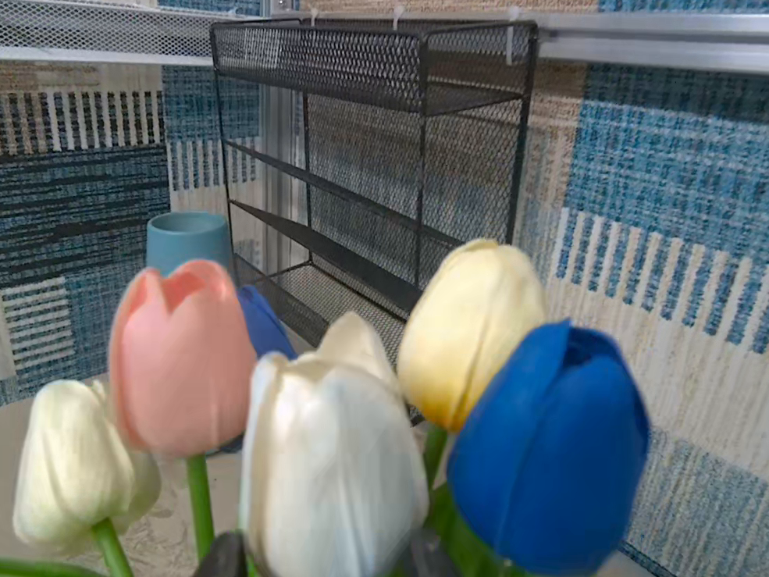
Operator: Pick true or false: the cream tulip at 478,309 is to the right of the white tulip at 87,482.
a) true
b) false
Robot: a
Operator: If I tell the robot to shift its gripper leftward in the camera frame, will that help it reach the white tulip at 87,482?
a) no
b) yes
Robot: b
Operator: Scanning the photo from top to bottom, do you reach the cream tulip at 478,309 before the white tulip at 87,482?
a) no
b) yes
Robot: b
